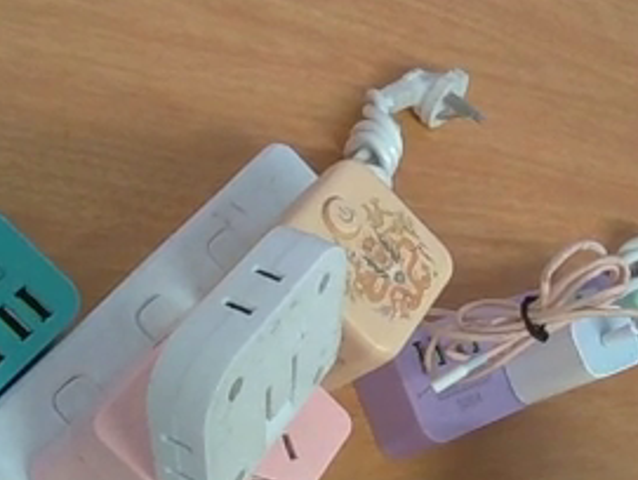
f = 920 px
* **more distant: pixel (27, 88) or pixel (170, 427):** Pixel (27, 88)
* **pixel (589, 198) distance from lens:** 53.7 cm
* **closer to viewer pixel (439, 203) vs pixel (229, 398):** Pixel (229, 398)
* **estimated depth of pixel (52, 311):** 30.1 cm
